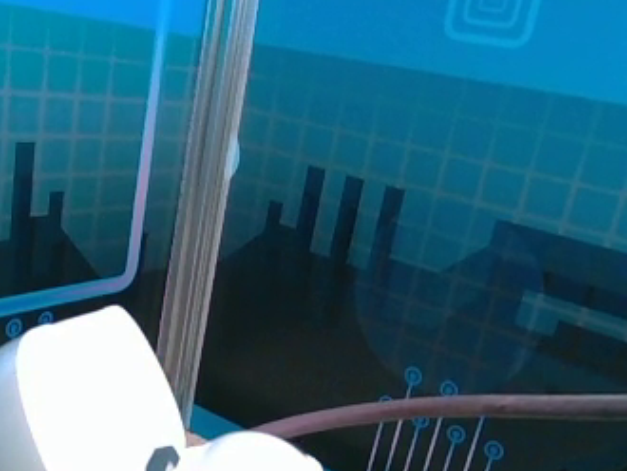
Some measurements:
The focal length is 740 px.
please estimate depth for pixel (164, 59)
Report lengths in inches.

28.8 in, roughly.

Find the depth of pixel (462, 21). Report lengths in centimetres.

That's 67.2 cm.

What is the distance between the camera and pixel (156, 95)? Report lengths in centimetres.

Close to 73.6 cm.

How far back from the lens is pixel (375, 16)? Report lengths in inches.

28.0 in, roughly.

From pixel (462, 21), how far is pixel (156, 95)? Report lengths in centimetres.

Best guess: 29.2 cm.

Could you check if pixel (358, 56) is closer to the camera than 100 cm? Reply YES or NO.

YES.

